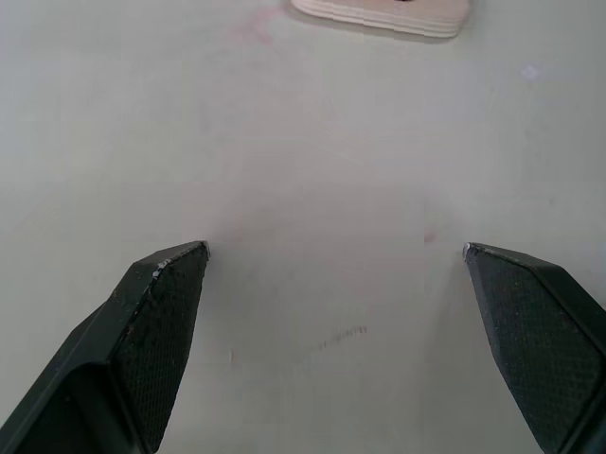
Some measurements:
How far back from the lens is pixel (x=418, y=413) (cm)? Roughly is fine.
Approximately 9cm.

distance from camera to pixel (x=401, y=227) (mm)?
Approximately 106mm.

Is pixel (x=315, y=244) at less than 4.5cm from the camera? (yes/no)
No.

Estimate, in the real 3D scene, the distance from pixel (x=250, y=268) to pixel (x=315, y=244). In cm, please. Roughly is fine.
Approximately 2cm.

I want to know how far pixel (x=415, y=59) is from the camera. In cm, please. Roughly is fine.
Approximately 13cm.

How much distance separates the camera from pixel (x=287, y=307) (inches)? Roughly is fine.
Approximately 4in.

